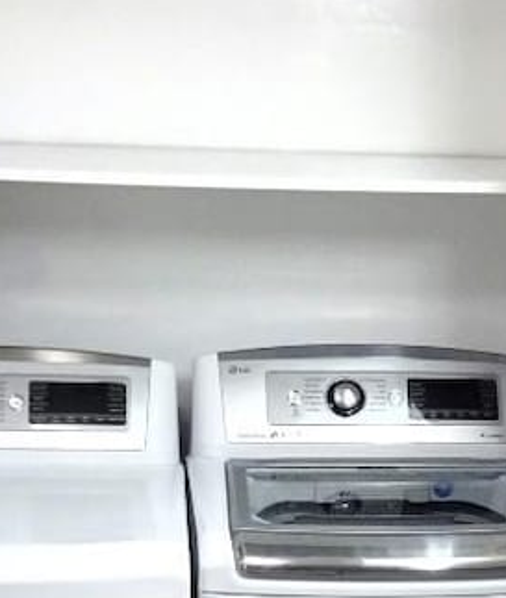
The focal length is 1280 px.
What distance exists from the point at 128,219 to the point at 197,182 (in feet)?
1.12

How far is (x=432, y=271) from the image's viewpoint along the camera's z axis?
2539mm

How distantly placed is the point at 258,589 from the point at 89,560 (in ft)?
0.85

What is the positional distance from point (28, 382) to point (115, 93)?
57cm

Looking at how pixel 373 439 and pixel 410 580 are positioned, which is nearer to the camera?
pixel 410 580

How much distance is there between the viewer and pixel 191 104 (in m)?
2.43

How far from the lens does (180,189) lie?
2453 millimetres

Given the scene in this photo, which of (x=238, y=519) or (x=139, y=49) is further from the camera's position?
(x=139, y=49)

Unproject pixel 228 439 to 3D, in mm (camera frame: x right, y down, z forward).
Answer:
(-43, 254, 2298)

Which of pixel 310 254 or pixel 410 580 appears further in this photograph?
pixel 310 254

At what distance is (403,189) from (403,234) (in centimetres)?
33

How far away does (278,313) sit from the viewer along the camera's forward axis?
2.52 metres

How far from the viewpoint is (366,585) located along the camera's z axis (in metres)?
1.92

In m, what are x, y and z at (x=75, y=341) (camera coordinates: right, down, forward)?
(-0.35, 0.08, 2.47)

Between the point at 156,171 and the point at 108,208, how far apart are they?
11.4 inches

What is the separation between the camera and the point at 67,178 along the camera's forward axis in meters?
2.12

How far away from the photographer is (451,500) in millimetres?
2248

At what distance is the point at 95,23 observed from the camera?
238 cm

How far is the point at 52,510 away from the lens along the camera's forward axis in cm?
202

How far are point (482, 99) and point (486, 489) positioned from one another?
748 millimetres

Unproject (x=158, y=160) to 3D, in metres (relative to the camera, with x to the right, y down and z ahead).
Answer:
(-0.17, -0.25, 2.30)
